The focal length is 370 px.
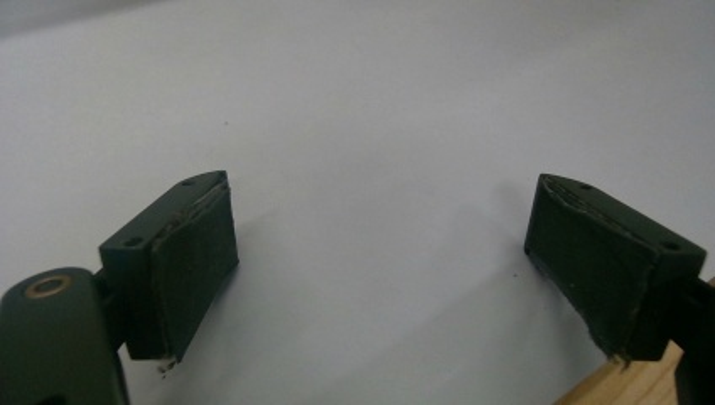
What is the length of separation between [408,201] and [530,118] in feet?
0.197

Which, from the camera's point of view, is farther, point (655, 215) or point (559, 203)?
point (655, 215)

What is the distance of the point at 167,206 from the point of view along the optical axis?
71 millimetres

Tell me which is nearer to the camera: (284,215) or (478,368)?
(478,368)

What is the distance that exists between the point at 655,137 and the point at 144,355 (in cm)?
16.5

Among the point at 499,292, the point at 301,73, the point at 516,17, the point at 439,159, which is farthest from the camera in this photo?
the point at 516,17

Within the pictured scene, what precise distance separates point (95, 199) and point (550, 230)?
125 mm

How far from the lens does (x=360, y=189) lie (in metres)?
0.113

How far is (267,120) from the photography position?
0.422 feet

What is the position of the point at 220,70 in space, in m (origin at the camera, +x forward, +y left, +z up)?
(0.144, 0.054, 0.052)

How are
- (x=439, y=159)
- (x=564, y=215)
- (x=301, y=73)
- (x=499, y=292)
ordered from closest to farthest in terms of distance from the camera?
1. (x=564, y=215)
2. (x=499, y=292)
3. (x=439, y=159)
4. (x=301, y=73)

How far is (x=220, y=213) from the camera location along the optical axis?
0.267 feet

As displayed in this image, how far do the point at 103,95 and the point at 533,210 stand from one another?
15.0 centimetres

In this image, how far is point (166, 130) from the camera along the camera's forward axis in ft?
0.411

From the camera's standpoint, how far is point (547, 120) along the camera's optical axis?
0.132 m

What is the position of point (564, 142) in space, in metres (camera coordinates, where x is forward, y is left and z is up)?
(0.126, -0.072, 0.021)

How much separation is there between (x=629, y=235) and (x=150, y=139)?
13.4cm

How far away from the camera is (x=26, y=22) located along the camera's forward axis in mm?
160

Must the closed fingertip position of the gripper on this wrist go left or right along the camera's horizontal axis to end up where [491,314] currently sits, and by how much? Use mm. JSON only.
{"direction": "right", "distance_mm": 24}

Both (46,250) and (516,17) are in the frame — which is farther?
(516,17)

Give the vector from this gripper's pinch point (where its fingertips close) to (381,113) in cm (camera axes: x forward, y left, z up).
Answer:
(1.9, 0.1, 3.8)

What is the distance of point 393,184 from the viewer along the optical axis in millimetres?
114

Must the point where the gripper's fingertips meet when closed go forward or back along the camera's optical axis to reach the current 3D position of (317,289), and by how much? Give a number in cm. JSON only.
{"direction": "back", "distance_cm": 1.8}

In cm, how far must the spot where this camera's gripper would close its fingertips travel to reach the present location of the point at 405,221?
0.7

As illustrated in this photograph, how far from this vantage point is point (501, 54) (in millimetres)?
153

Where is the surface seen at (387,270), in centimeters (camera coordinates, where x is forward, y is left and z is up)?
(9.8, -0.8, -1.9)

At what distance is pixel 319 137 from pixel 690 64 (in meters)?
0.159
